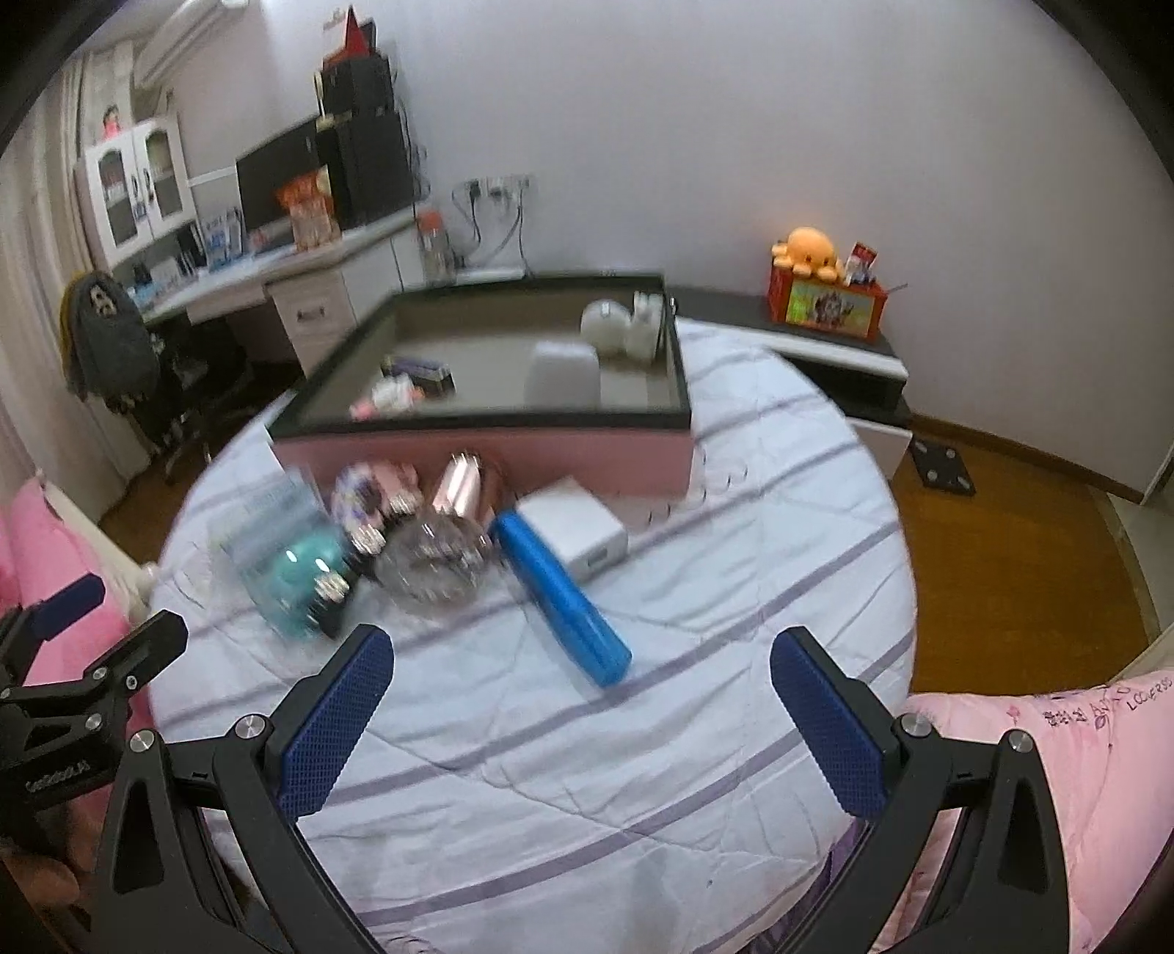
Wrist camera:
[request] How long is the white block from one end to the other in centimetres?
[reply] 5.3
[request] How far does the camera sit from the orange plush in centimetres?
[reply] 95.4
[request] How far is the white block from where the picture was taken in centimetres?
[reply] 22.8
[request] How far is the blue tube from me, looking through this camera in centimetres?
[reply] 20.0
